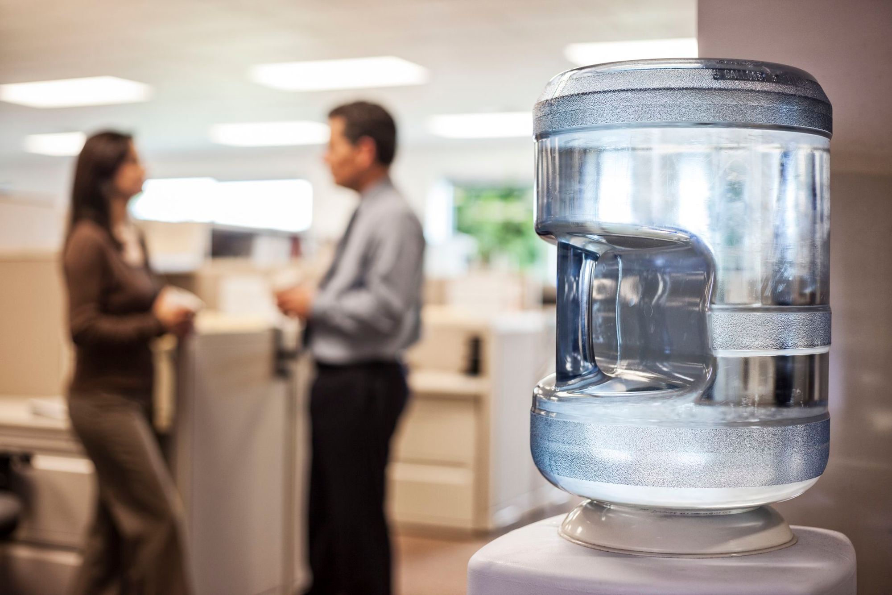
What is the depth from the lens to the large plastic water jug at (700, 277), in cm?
69.9
